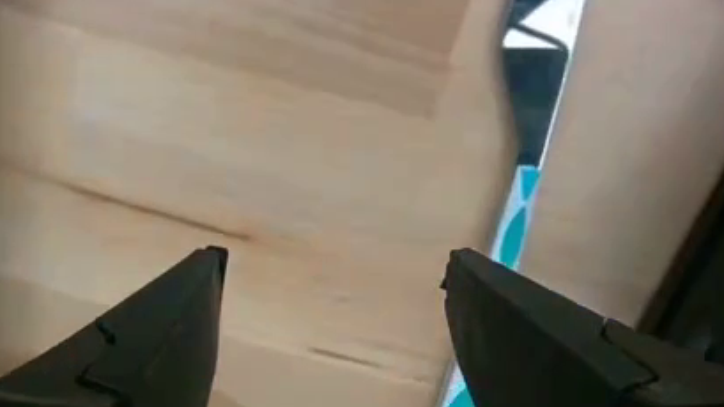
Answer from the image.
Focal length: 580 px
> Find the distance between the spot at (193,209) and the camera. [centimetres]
I'd estimate 17.6 centimetres.
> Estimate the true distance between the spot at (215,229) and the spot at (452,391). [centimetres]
About 9.5 centimetres apart.
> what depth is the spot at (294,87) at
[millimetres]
That's 162 millimetres.
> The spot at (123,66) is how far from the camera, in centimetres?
Roughly 15.8 centimetres from the viewpoint.
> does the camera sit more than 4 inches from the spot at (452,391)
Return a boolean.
True
